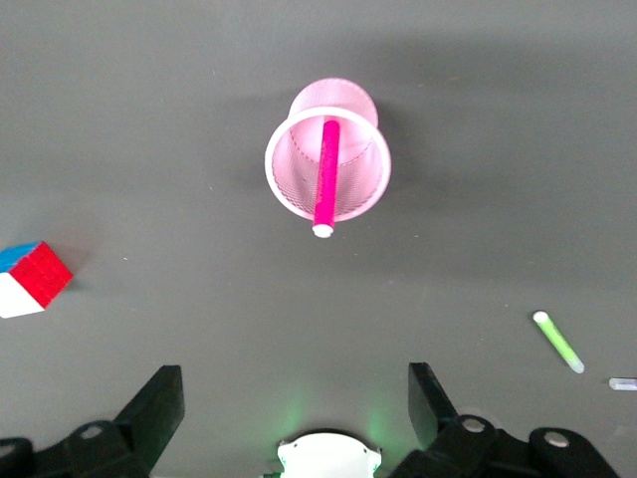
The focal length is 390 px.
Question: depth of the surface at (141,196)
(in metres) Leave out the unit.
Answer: 0.416

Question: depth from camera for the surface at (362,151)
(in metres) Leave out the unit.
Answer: 0.368

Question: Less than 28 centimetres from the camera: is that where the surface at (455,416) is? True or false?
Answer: true

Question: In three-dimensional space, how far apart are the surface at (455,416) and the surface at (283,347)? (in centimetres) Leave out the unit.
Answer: 45.4

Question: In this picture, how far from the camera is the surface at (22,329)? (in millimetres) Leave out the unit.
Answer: 561

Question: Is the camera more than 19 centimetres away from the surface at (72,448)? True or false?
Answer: false

